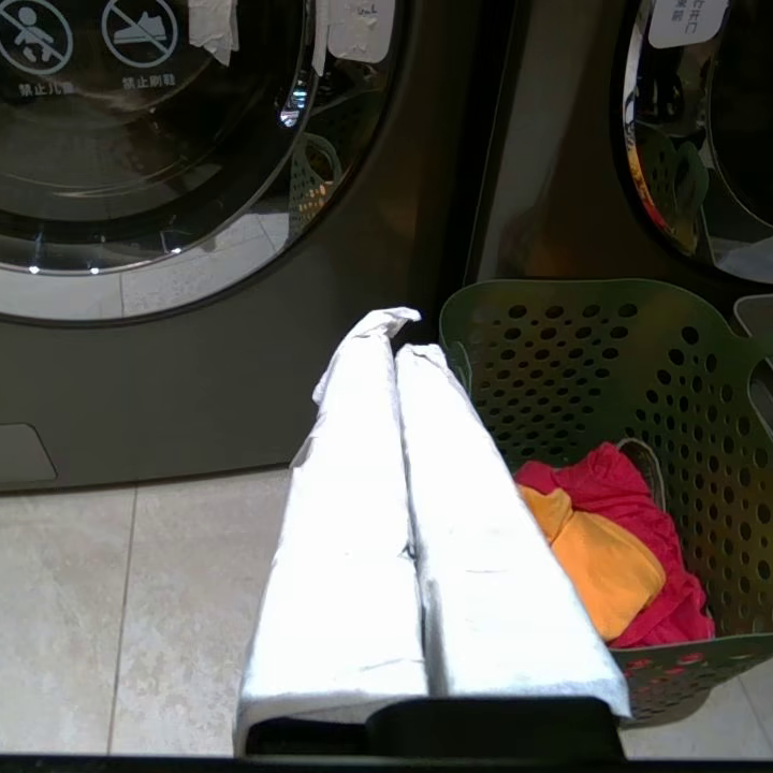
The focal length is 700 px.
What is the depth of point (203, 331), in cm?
71.1
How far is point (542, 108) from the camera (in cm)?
58.7
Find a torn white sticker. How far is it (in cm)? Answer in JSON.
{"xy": [363, 44], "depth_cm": 52.9}
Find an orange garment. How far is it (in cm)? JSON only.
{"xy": [615, 572], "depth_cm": 63.7}
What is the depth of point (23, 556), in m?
0.819
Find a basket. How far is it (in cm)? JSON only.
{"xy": [592, 361], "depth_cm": 77.0}
